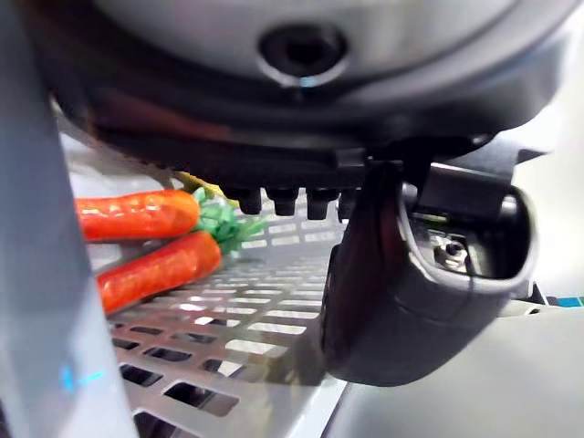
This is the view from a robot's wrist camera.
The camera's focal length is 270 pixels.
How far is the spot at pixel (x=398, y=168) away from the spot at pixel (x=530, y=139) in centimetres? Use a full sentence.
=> The segment joining the spot at pixel (x=398, y=168) and the spot at pixel (x=530, y=139) has a length of 3.1 centimetres.
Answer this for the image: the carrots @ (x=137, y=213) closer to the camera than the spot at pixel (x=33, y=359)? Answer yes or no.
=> No.
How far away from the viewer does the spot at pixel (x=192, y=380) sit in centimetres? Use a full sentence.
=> The camera is separated from the spot at pixel (x=192, y=380) by 10.1 centimetres.
